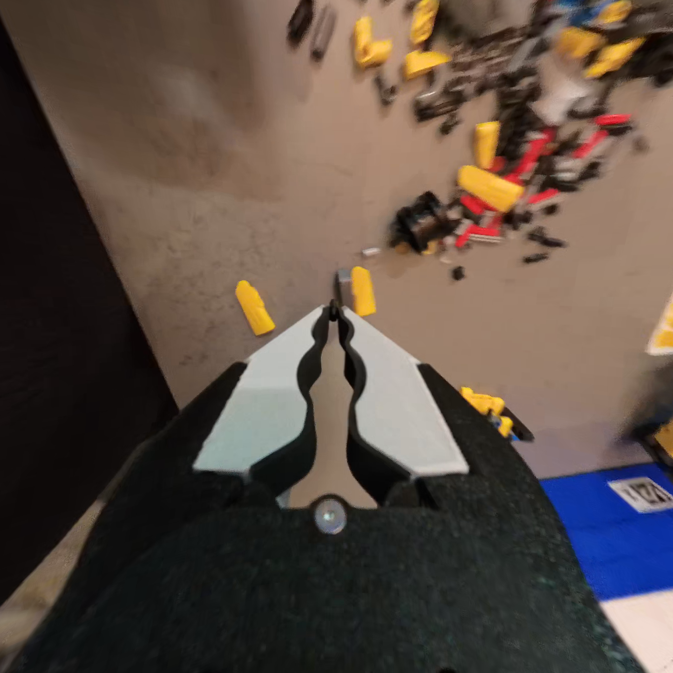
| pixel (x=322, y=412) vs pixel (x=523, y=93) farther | pixel (x=322, y=412) |
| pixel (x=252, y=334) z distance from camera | 8.2 inches |
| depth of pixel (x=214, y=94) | 5.8 inches |
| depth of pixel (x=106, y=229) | 6.8 inches |
